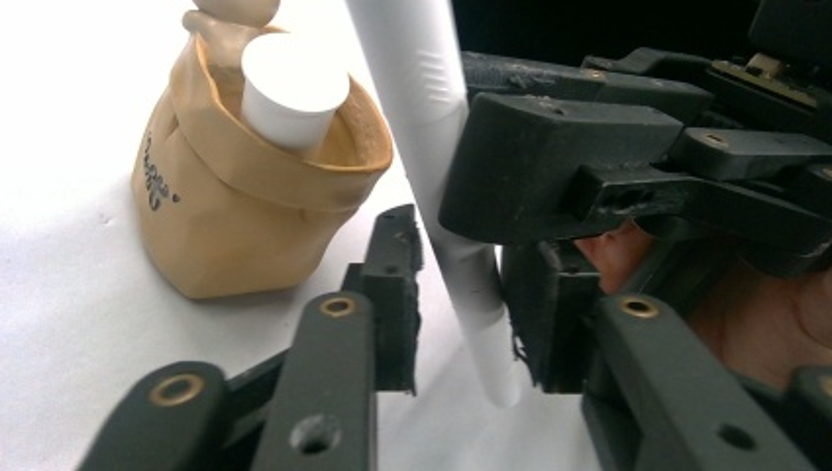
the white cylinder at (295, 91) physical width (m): 0.024
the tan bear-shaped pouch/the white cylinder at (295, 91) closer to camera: white cylinder
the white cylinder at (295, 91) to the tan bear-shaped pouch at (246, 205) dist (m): 0.039
